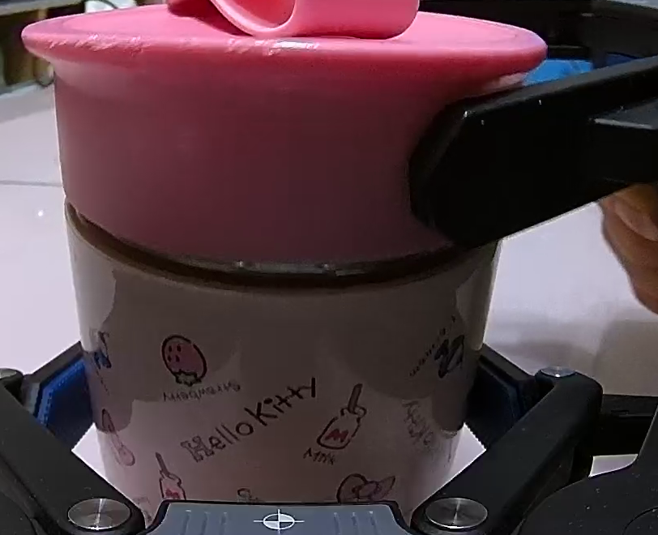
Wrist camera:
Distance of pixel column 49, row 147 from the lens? The range from the camera to pixel column 49, row 147 is 42.8 cm.
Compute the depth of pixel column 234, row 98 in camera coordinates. The photo places pixel column 234, row 98 at a depth of 6.4 cm.
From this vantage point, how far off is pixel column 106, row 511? The distance between the lens and pixel column 106, row 511 is 6.6 cm.
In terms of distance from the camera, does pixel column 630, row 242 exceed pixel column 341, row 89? Yes.
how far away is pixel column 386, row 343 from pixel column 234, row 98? From pixel column 234, row 98 to pixel column 386, row 343 it is 3.9 cm.
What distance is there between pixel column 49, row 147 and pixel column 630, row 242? The real-world distance between pixel column 49, row 147 and pixel column 630, row 242 is approximately 40.6 cm.
